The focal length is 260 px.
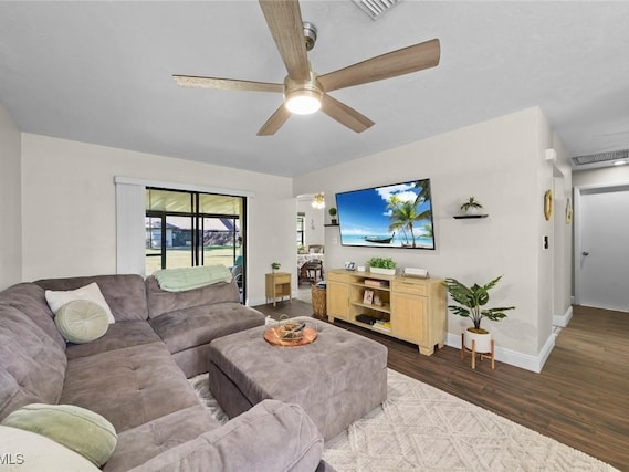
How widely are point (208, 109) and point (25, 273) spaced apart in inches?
116

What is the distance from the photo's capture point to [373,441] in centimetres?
169

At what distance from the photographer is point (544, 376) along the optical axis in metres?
2.52

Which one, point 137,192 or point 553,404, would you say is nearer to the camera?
point 553,404

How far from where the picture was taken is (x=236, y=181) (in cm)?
464

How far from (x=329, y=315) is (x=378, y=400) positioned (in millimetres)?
2079

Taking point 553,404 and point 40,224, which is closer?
point 553,404

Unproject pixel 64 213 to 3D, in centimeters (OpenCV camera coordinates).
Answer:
(-318, -28, 313)

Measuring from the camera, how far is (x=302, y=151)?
378 cm

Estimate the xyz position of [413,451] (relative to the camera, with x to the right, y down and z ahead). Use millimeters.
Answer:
(597, 1312, 1627)

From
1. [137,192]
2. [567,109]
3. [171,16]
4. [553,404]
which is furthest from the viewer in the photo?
[137,192]

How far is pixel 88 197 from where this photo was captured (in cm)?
330

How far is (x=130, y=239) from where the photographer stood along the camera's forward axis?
358 centimetres

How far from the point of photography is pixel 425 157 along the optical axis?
339 cm

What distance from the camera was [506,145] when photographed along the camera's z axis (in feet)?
9.10

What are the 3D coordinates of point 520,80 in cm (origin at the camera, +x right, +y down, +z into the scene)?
(160, -122, 214)

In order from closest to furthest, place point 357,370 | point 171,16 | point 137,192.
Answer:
point 171,16
point 357,370
point 137,192

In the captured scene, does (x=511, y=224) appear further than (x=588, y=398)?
Yes

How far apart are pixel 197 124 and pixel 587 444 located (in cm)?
405

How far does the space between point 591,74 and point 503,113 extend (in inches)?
26.1

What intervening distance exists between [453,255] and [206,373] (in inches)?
116

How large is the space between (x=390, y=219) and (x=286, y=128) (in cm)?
181

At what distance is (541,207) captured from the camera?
2.65 meters
